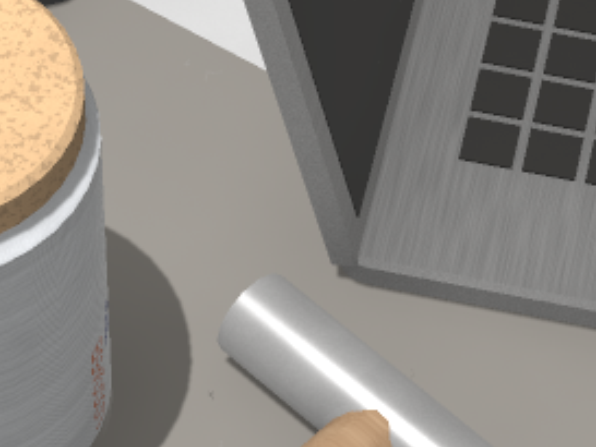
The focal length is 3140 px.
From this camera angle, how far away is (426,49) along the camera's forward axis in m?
0.95

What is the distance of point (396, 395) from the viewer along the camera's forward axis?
0.86m

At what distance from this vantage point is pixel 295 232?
0.92m

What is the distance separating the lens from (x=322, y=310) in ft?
2.89
